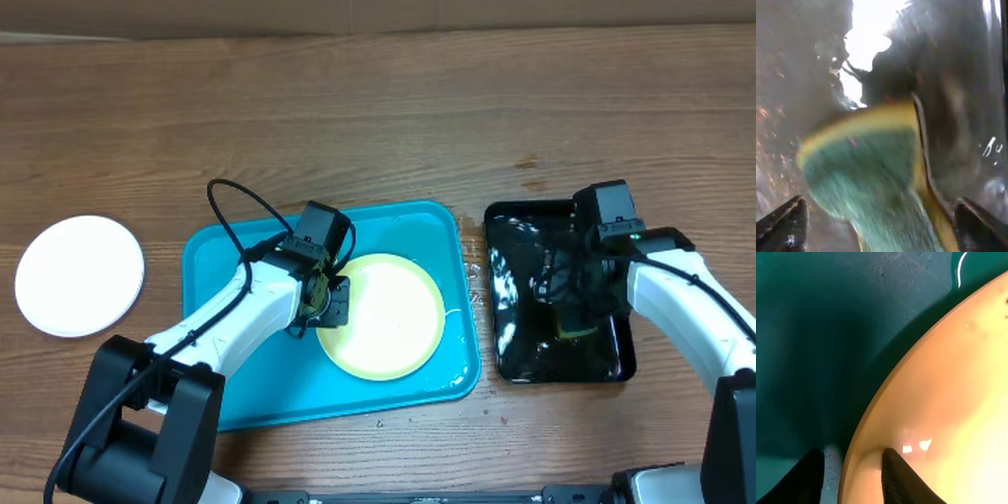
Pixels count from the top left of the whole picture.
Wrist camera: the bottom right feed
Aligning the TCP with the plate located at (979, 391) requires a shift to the right.
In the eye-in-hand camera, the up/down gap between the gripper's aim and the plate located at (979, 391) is 3 cm up.
